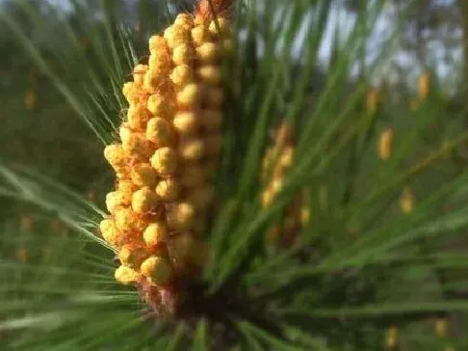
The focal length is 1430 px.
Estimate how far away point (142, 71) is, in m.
0.431
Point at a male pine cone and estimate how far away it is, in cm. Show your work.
Location: (274, 186)
Edges: (279, 124), (287, 246)
Size in the image = sqrt((287 - 279)^2 + (246 - 124)^2) = 122 px
Physical size: about 5.5 cm
Distance from the camera = focal length * physical size / size in the image = 1430 * 5.5 / 122 = 64.5 cm
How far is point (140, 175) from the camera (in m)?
0.435
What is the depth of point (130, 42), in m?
0.441
